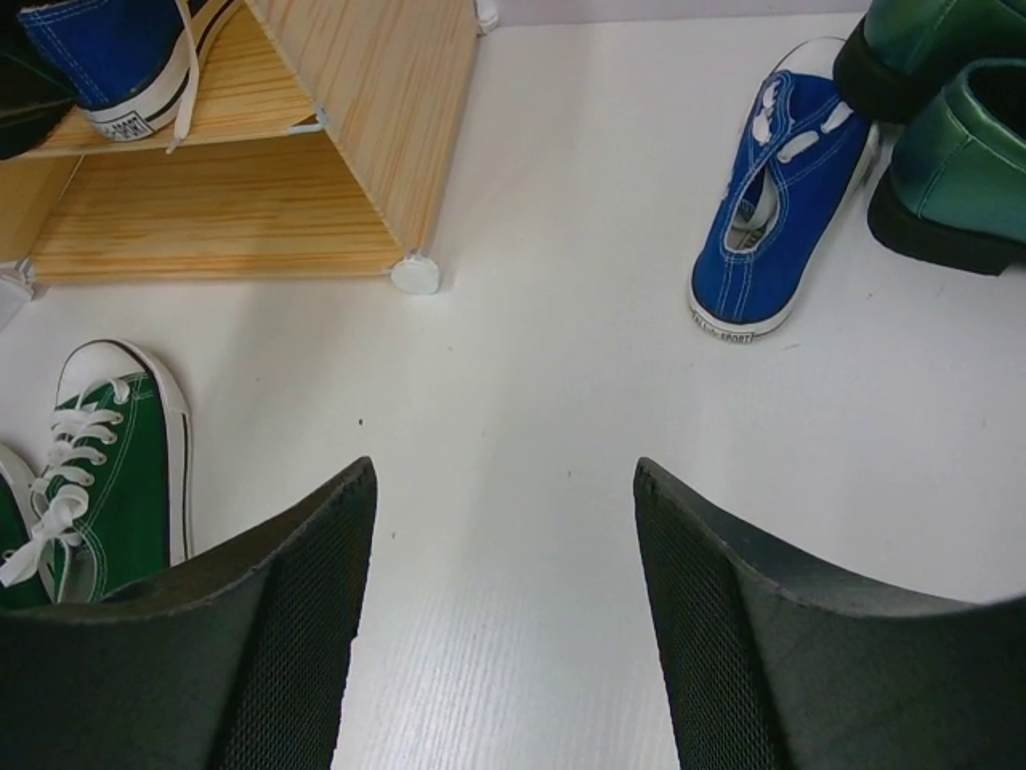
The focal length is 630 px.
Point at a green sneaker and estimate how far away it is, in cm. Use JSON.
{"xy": [113, 490], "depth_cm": 40.7}
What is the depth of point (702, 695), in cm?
9.6
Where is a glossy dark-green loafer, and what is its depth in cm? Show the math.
Location: (949, 201)
Edge pixels: (947, 87), (947, 265)
Span in pixels = 265 − 87 = 178 px
Real span ≈ 10.8 cm
Distance = focal length × real span ÷ span in pixels = 630 × 10.8 ÷ 178 = 38.2 cm
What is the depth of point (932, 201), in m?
0.368
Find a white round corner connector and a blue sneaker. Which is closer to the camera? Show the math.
White round corner connector: at (419, 273), depth ≈ 46.1 cm
Blue sneaker: at (807, 153), depth ≈ 39.7 cm
Comparison: 39.7 < 46.1
Closer: blue sneaker
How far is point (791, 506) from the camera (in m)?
0.357
